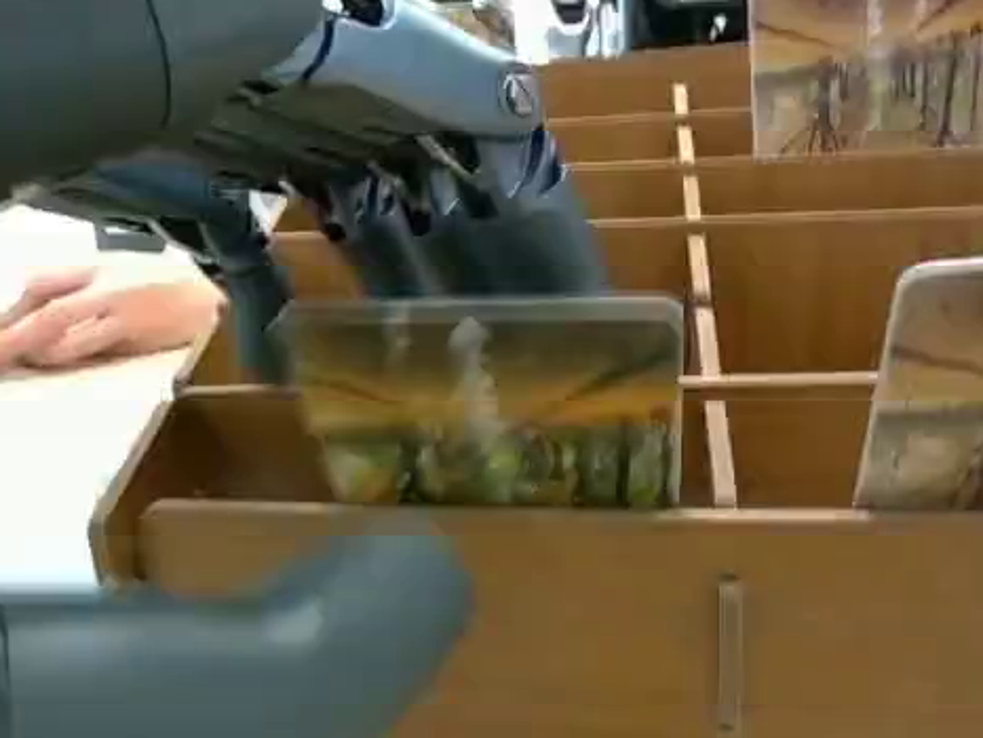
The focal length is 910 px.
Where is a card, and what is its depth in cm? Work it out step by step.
Location: (494, 401)
Edges: (302, 402), (680, 402)
Apparent span = 680 - 302 = 378 px
True span: about 5.5 cm
Distance from the camera = focal length * true span / apparent span = 910 * 5.5 / 378 = 13.2 cm
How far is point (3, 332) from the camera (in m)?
0.493
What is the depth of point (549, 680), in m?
0.138
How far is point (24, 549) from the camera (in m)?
0.224
